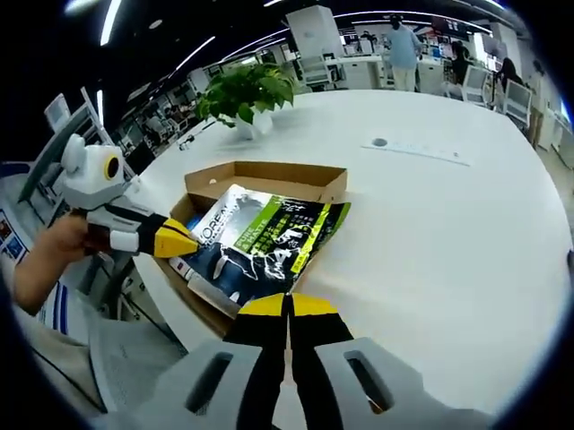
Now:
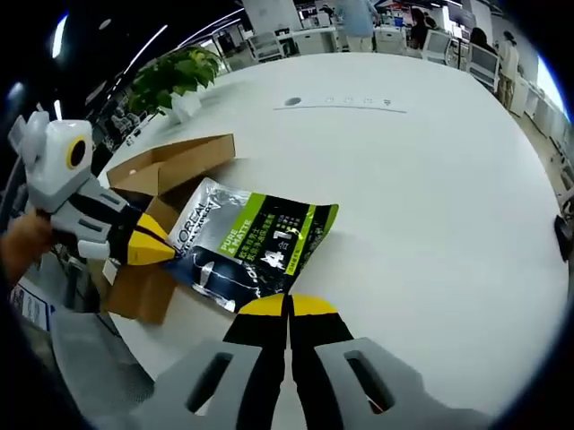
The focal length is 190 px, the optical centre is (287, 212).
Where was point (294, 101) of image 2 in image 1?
[380, 142]
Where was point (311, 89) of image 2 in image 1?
[390, 130]
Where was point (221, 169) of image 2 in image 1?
hidden
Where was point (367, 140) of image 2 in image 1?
[447, 189]
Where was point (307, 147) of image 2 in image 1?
[405, 190]
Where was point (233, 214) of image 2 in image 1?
moved
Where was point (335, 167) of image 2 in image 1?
[430, 210]
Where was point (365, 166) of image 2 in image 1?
[449, 211]
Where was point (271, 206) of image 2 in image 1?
moved
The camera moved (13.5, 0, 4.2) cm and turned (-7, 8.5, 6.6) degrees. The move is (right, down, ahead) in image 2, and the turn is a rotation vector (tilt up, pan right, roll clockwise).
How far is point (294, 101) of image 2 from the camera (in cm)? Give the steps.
Same point in image 1: (380, 142)
Lens distortion: too large to triangulate
Depth by eye ≈ 38.5 cm
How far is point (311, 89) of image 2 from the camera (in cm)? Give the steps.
Same point in image 1: (390, 130)
Lens distortion: too large to triangulate
Depth by eye ≈ 40.7 cm
